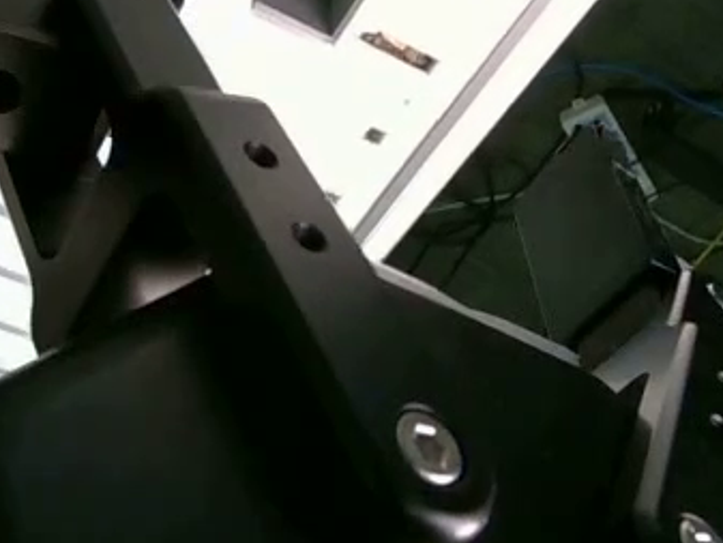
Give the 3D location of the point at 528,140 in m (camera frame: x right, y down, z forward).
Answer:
(0.263, -0.208, 1.342)

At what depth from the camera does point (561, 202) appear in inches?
6.01

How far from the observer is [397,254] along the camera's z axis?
1513 millimetres

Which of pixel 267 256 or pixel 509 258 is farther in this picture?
pixel 509 258

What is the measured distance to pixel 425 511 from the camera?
67 millimetres

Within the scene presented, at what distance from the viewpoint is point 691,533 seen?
0.081 meters

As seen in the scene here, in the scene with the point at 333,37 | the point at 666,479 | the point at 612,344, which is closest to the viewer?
the point at 666,479

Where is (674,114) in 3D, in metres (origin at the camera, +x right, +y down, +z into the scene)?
(0.475, -0.239, 1.293)

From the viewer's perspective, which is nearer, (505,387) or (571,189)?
(505,387)

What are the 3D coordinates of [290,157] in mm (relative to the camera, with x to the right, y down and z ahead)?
(-8, -12, 92)

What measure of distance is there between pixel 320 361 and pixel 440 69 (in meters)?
0.280

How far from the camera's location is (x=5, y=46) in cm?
9.5

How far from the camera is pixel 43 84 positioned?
10.1 cm

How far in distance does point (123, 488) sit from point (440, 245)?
144.5 centimetres

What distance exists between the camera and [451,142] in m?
0.359

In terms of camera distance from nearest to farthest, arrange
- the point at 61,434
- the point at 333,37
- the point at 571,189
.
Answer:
the point at 61,434 → the point at 571,189 → the point at 333,37

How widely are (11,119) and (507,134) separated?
4.188ft

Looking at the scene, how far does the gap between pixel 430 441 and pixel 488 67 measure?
28.3 cm

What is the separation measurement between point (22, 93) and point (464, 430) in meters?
0.066

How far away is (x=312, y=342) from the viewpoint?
0.241 ft

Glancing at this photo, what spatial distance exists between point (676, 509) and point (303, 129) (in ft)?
0.951

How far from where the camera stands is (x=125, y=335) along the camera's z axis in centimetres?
7.5
